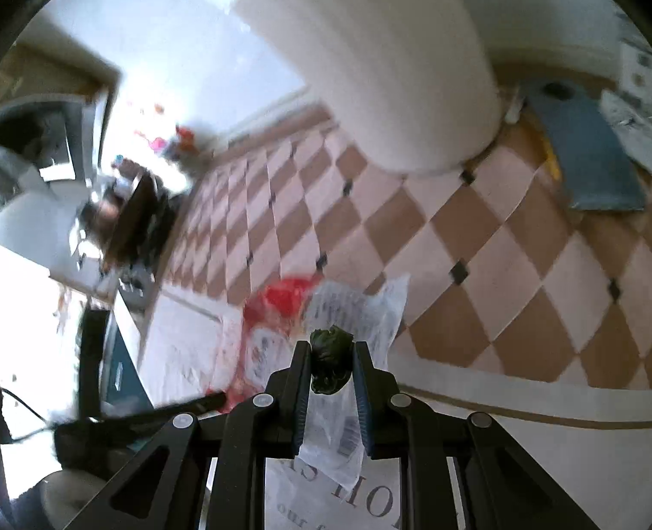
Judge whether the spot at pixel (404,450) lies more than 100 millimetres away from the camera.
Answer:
no
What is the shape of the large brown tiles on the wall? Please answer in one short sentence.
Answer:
The large brown tiles are diamond-shaped.
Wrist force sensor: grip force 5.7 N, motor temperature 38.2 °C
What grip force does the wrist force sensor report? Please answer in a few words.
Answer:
5.7 N
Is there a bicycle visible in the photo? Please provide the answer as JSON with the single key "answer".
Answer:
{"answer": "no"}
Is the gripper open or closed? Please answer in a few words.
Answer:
Closed around an object
